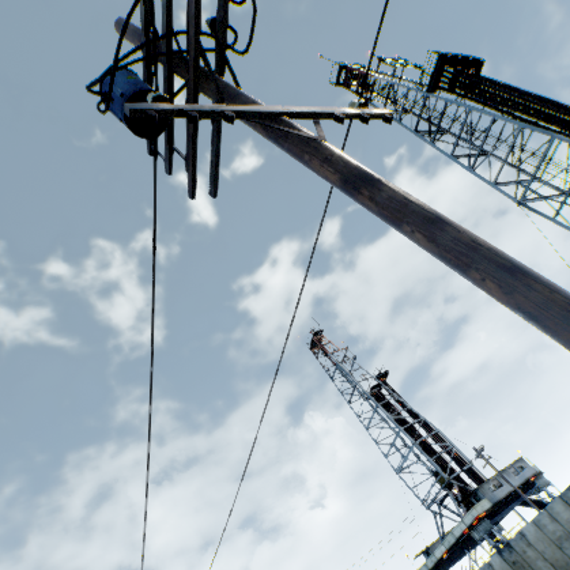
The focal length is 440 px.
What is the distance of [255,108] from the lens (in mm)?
3468

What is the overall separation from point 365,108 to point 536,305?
2773 millimetres

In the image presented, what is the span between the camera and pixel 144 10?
505 cm

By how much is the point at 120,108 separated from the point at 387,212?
3.43 meters

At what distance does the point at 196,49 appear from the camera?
14.0 feet

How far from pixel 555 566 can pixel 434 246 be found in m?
25.3

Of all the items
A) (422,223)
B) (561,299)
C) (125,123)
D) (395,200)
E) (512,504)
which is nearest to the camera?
(561,299)

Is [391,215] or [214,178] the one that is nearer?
[391,215]

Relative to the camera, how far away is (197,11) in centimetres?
410

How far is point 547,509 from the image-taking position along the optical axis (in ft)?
63.7

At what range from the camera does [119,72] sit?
515cm

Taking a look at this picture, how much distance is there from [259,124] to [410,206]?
5.42 ft

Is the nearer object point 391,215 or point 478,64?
point 391,215

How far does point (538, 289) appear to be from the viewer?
78.3 inches

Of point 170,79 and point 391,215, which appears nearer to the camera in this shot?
point 391,215

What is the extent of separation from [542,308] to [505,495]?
4201 centimetres

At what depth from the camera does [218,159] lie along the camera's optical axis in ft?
16.2

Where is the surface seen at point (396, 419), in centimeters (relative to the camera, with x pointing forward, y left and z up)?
(5122, -1371, -1663)

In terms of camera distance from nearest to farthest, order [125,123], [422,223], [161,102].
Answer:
1. [422,223]
2. [161,102]
3. [125,123]

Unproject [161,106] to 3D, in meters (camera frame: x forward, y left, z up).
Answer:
(3.08, 0.81, 1.15)

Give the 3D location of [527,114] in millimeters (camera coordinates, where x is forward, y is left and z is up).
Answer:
(26500, -14152, 9691)

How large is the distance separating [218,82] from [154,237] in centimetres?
160

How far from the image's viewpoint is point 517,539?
2101 cm
